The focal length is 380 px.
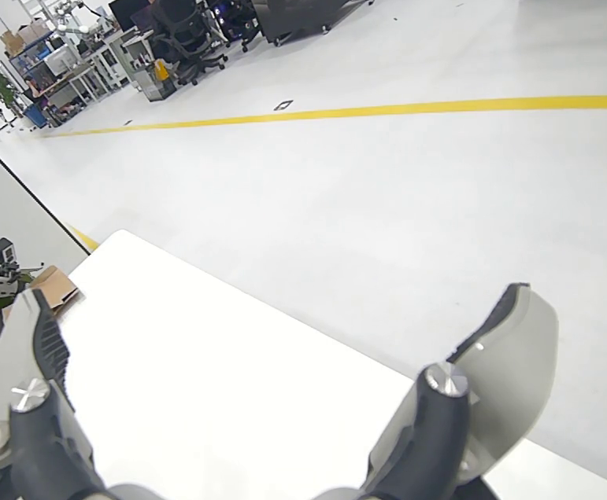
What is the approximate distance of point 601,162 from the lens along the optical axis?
1310 mm

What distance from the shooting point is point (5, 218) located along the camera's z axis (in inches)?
57.95

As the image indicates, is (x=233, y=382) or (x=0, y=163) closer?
(x=233, y=382)

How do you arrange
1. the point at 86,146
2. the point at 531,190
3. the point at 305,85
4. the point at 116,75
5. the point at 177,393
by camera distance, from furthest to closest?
the point at 116,75 → the point at 86,146 → the point at 305,85 → the point at 531,190 → the point at 177,393

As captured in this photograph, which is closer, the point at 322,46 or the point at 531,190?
the point at 531,190

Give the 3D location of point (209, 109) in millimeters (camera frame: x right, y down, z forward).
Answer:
(-853, -1286, 3342)

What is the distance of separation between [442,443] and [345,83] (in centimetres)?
288.2

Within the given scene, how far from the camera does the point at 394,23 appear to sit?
3211mm

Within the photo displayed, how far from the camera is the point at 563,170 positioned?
53.07 inches

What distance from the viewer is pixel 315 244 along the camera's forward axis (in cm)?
154.4

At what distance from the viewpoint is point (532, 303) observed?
3.54 inches

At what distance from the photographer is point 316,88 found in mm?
2816

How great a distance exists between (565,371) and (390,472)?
1037 millimetres

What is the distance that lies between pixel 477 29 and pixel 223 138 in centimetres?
184.7

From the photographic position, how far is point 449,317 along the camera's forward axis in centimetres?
109.9

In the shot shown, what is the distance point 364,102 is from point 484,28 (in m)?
0.948

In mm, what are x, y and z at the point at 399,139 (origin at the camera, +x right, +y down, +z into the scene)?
(458, -543, 1894)
